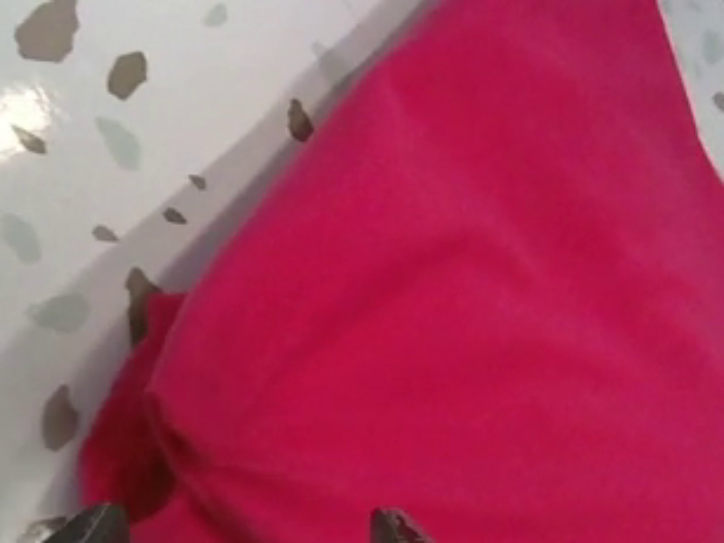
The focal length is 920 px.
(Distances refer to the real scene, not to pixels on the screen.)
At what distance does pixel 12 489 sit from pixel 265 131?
0.11 metres

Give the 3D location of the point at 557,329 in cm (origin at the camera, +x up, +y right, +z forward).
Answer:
(-1.8, 5.9, 28.3)

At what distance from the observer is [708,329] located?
0.34 metres

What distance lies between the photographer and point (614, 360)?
0.30 m

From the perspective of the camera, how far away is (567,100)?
0.30m

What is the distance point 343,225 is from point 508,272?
0.211 ft

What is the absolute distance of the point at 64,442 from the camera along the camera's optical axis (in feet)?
0.65

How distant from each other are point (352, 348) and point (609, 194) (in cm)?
12.2

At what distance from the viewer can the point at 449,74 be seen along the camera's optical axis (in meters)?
0.27

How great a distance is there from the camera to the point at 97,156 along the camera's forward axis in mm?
214

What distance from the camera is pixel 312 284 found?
21.9 cm

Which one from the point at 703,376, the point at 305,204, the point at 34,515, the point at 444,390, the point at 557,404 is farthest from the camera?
the point at 703,376

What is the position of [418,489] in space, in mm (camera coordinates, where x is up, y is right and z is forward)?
(-57, 15, 238)

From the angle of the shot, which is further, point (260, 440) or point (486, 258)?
point (486, 258)

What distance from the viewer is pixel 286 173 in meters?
0.23

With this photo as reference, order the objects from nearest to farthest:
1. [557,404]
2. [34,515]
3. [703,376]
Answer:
[34,515], [557,404], [703,376]

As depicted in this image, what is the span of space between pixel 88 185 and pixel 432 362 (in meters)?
0.10

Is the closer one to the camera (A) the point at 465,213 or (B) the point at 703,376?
(A) the point at 465,213

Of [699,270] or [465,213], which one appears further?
[699,270]

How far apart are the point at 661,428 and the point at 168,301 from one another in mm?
178

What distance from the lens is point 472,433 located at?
254 millimetres

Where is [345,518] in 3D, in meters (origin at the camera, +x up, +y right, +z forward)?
(-0.060, -0.004, 0.219)

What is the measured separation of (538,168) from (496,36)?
41mm
